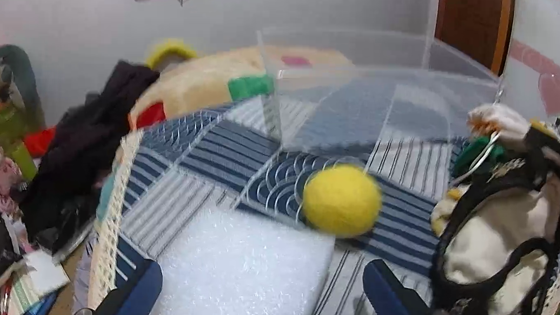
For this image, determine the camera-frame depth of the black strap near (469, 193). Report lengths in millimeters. It's about 123 mm away.
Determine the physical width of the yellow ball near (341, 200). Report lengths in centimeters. Probably around 4.9 cm.
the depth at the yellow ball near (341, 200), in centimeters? Close to 13.7 cm.
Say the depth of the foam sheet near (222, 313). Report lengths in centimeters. The camera is 11.5 cm from the foam sheet near (222, 313).
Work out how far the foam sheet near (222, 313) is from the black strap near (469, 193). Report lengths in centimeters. Best guess: 16.3 cm.
